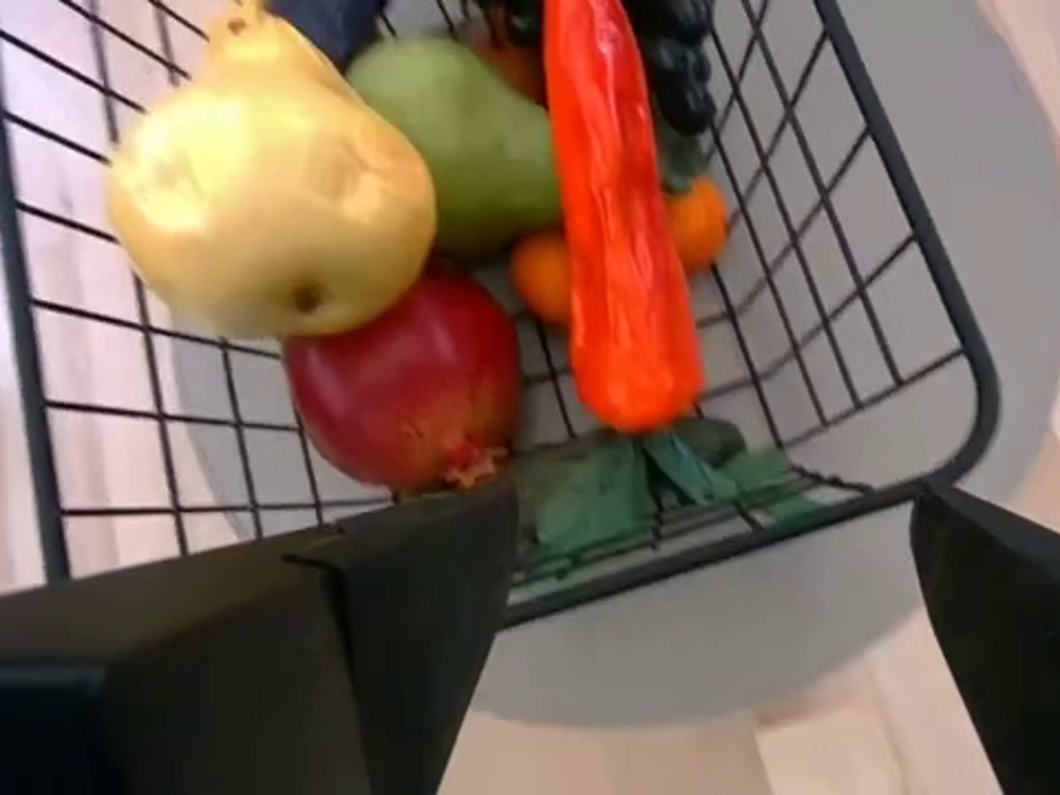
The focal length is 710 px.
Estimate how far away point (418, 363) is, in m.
0.23
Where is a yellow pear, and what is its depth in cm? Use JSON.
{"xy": [259, 188], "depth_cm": 16.9}
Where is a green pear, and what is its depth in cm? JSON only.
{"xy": [458, 133], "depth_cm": 23.1}
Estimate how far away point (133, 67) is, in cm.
34.4
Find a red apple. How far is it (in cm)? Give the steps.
Location: (405, 378)
Edges: (317, 447), (517, 339)
Span in pixels = sqrt((517 - 317)^2 + (447 - 339)^2) = 227 px
True span: about 7.7 cm
Distance = focal length * true span / span in pixels = 710 * 7.7 / 227 = 24.1 cm
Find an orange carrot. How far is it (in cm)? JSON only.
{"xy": [615, 221], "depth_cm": 21.8}
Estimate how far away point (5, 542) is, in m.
0.32
